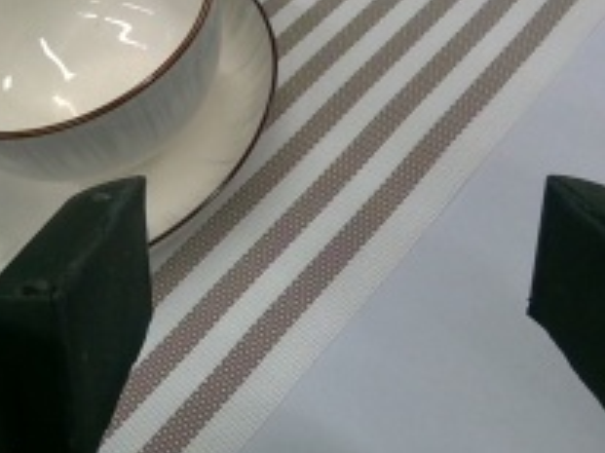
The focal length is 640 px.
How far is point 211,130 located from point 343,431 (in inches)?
5.33

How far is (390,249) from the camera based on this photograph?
0.789ft

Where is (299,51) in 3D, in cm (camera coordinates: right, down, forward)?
(-0.1, -8.3, 29.5)

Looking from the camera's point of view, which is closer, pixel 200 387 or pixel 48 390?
pixel 48 390

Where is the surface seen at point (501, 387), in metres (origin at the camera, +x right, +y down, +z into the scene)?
(0.065, 0.052, 0.212)

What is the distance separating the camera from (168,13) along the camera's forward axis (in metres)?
0.26

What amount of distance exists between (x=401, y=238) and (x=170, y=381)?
9.9cm

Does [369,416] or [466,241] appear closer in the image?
[369,416]

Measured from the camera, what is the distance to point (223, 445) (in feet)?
0.70

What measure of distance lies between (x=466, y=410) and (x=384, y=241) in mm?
66

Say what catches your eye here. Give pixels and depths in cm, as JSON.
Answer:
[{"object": "striped mat", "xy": [375, 18], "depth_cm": 29.8}, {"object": "bowl", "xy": [59, 36], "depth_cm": 26.1}]

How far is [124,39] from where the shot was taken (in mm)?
259

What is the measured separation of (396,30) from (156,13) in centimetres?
11.0

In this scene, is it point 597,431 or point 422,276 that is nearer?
point 597,431

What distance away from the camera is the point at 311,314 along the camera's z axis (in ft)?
0.76

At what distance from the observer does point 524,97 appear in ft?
0.87

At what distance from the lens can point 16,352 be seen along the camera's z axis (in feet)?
0.23

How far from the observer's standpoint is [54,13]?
26.1 cm
